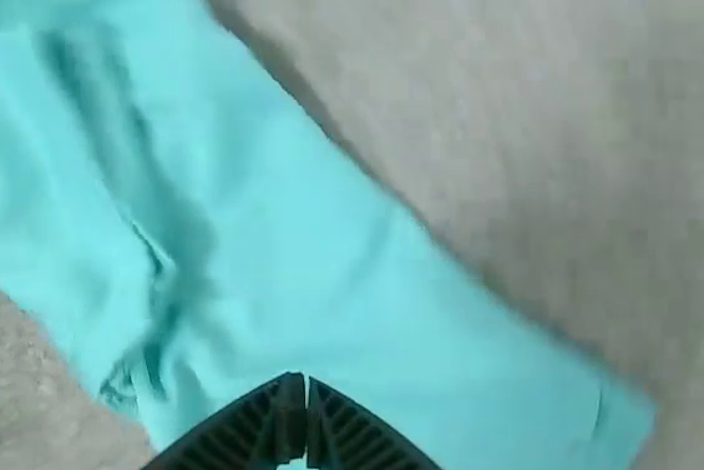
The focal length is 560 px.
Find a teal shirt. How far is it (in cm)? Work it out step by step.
Pixel: (305, 276)
Edge pixels: (123, 412), (349, 159)
Size in the image = √((349 - 123)² + (412 - 159)²) = 339 px
Physical size ≈ 13.6 cm
Depth = focal length · physical size / size in the image = 560 · 13.6 / 339 = 22.5 cm
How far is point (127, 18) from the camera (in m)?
0.202
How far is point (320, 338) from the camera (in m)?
0.228
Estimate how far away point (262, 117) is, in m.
0.211
